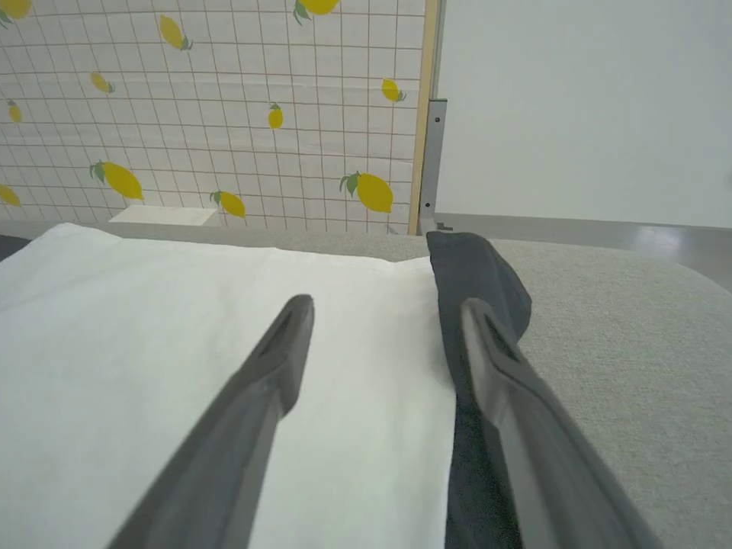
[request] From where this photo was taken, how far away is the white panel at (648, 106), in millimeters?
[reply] 836 millimeters
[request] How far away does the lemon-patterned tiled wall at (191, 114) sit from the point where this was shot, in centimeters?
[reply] 77.7 centimeters
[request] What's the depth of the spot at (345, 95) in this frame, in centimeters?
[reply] 73.0 centimeters
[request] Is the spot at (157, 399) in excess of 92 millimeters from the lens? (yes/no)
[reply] Yes
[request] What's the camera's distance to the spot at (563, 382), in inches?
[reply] 8.3 inches
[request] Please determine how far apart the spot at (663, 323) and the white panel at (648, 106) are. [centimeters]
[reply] 83.6 centimeters
